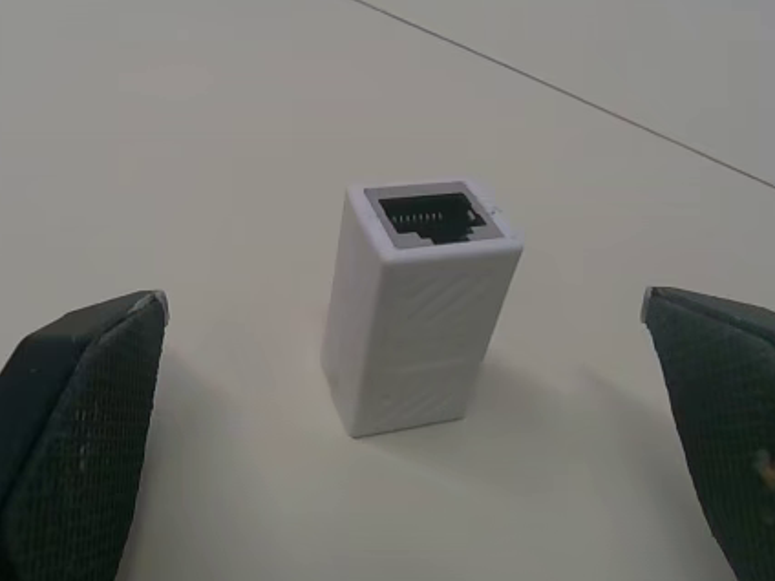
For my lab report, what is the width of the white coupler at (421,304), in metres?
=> 0.024
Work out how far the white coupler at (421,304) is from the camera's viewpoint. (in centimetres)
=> 9.5
